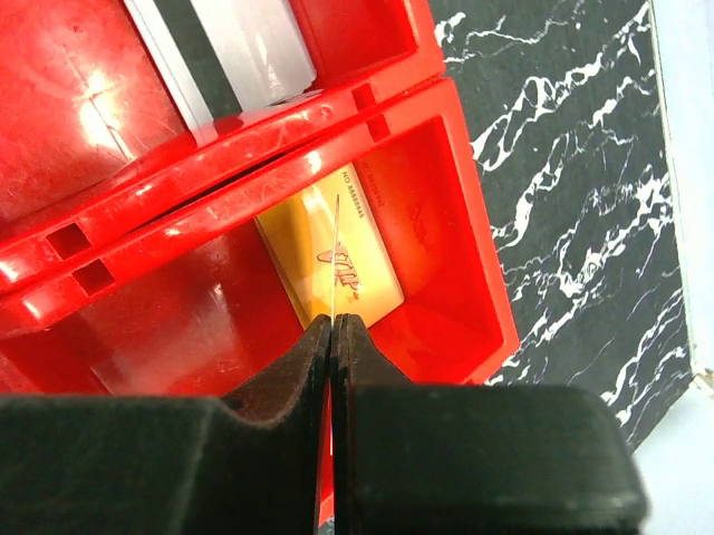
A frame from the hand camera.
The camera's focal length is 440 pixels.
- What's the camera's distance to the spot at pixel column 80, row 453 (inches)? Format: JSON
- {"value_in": 1.2}
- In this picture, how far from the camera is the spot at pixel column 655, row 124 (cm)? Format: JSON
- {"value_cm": 35.1}
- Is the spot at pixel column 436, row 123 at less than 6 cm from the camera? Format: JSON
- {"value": false}
